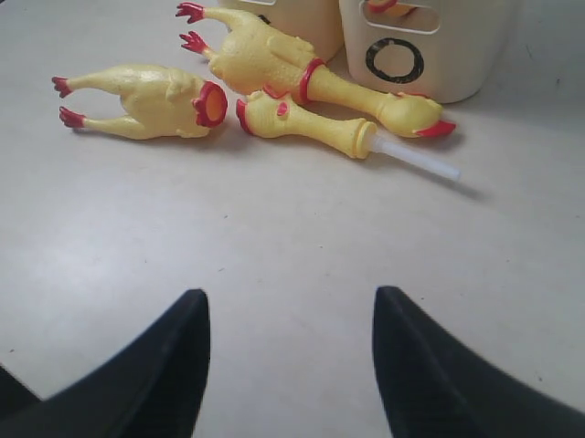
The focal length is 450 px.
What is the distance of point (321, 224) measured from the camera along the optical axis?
42.9cm

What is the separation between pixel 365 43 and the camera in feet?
1.572

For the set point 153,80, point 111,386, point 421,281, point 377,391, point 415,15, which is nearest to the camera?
point 111,386

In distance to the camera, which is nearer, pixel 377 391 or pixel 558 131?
pixel 377 391

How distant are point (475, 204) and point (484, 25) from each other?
0.165 metres

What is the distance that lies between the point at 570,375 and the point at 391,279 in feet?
0.458

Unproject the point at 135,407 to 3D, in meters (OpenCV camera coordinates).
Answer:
(-0.023, 0.031, 0.068)

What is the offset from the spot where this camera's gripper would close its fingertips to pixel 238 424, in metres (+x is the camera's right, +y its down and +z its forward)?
(-0.038, 0.134, 0.214)

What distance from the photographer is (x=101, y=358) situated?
384 mm

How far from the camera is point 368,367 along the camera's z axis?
343 millimetres

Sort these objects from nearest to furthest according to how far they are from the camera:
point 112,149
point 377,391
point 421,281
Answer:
point 377,391 → point 421,281 → point 112,149

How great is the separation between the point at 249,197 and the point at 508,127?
0.903 ft

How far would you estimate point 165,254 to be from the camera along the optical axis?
17.27 inches

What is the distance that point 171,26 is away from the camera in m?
0.706

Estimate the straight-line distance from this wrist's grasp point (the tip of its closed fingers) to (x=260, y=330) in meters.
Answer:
0.267

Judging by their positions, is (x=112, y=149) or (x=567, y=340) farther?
(x=112, y=149)

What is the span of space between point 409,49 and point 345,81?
0.245 feet

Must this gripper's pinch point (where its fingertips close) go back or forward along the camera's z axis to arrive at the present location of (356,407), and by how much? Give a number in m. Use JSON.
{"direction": "forward", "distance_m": 0.208}

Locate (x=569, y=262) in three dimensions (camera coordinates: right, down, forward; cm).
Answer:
(22.5, 5.1, 36.7)

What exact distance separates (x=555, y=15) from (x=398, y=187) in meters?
0.335

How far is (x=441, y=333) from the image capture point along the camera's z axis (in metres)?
0.092

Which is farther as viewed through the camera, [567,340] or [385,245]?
[385,245]

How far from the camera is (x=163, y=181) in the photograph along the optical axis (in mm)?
500

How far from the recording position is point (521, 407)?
0.215ft

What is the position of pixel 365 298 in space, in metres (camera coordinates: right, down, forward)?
(0.062, 0.083, 0.377)

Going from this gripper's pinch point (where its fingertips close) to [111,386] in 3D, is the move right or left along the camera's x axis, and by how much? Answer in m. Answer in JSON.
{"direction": "left", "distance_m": 0.029}

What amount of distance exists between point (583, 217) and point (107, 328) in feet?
1.390
